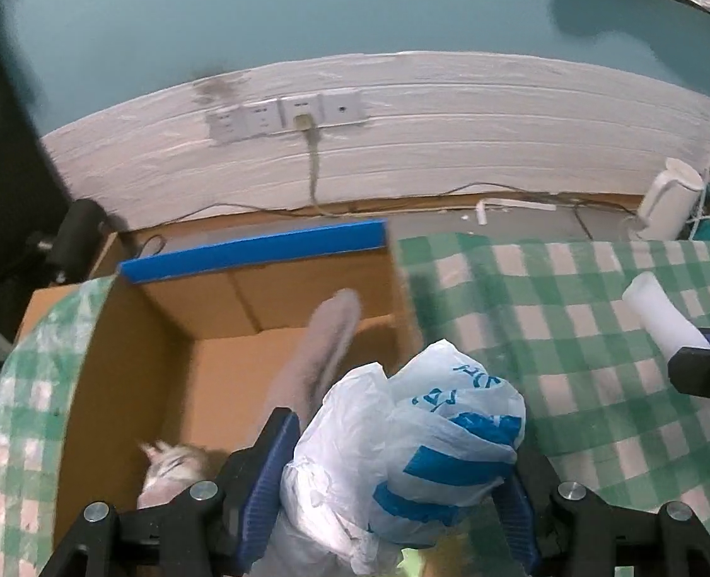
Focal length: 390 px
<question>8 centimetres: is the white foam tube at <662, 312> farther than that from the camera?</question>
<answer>Yes</answer>
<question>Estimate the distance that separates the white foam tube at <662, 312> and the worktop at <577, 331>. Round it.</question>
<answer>21 centimetres</answer>
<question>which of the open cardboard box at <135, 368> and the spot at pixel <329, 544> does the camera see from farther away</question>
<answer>The open cardboard box at <135, 368></answer>
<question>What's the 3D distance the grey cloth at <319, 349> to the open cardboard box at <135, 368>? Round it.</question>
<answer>18 centimetres</answer>
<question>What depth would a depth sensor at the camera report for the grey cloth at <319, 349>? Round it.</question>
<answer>22 centimetres</answer>
